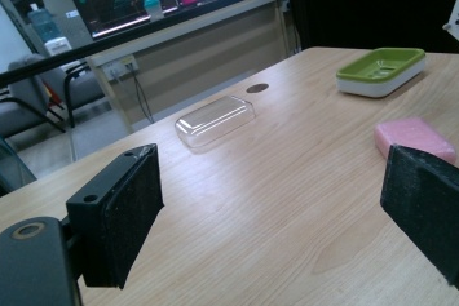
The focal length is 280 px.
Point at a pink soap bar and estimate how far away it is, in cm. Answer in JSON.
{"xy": [409, 132], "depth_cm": 30.4}
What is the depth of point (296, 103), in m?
0.497
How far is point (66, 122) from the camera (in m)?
2.910
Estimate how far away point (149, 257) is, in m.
0.298
